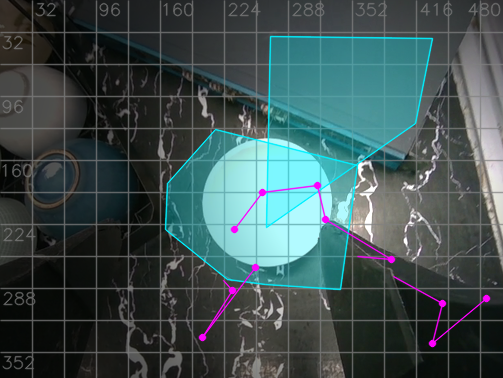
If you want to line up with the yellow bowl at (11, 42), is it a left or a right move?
left
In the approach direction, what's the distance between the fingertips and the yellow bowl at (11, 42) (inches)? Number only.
13.2
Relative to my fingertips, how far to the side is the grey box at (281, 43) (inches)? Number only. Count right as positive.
2.5
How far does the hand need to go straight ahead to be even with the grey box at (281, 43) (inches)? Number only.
11.4
